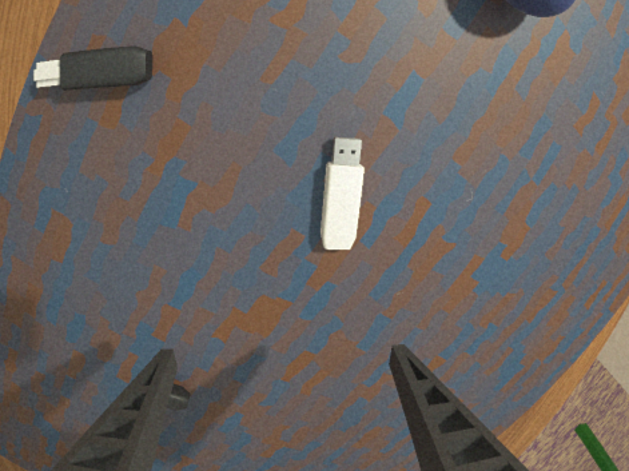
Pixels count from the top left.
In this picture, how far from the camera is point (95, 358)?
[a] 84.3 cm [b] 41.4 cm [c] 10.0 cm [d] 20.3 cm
d
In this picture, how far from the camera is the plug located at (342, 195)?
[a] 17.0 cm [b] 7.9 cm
a
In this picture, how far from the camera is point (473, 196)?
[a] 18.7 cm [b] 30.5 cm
a
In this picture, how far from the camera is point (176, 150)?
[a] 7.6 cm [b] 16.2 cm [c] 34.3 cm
b
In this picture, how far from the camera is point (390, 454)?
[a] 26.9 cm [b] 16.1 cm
a
